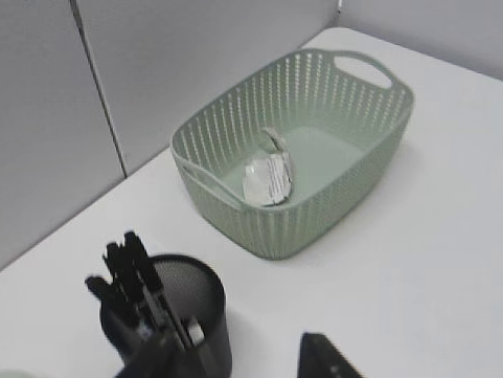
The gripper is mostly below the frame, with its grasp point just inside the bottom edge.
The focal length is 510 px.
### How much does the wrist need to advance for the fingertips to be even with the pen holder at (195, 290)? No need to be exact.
22 centimetres.

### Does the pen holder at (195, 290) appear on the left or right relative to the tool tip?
Left.

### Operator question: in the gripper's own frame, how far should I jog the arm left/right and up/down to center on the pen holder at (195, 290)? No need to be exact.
Left: 2 centimetres, down: 10 centimetres.

